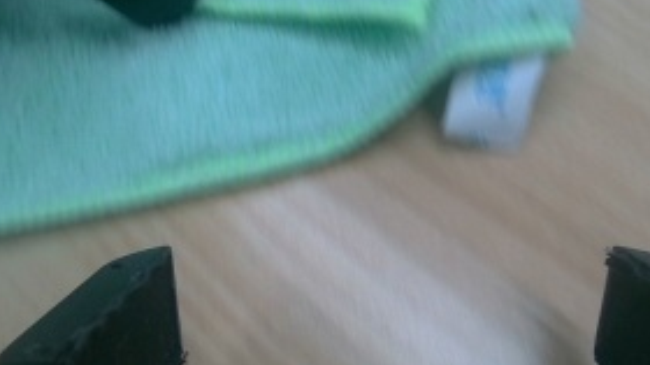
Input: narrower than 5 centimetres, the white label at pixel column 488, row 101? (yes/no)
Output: Yes
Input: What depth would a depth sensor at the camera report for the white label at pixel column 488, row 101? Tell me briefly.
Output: It's roughly 13.3 centimetres from the lens.
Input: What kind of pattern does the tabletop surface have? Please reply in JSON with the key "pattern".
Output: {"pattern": "wood grain"}
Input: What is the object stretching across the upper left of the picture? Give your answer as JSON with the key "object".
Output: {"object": "cloth"}
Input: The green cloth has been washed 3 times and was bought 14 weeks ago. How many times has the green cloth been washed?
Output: The green cloth has been washed 3 times.
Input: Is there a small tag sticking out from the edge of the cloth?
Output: Yes, a small whitish tag sticks out from the cloth's edge.
